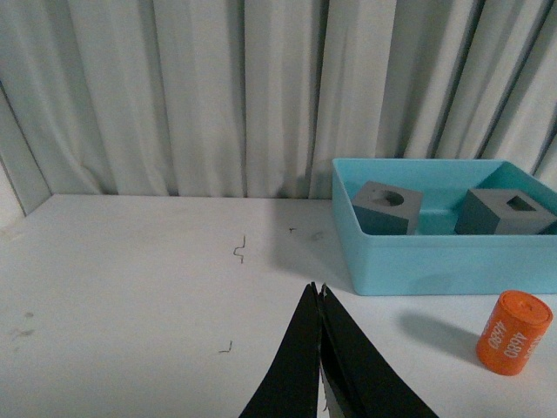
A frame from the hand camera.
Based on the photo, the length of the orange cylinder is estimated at 8.9 cm.
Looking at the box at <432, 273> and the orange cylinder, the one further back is the box.
